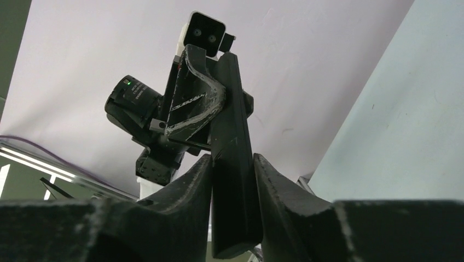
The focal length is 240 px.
does the gripper's pointing line pass within 3 cm of the bar seen at column 236, row 137
Answer yes or no.
Answer:
yes
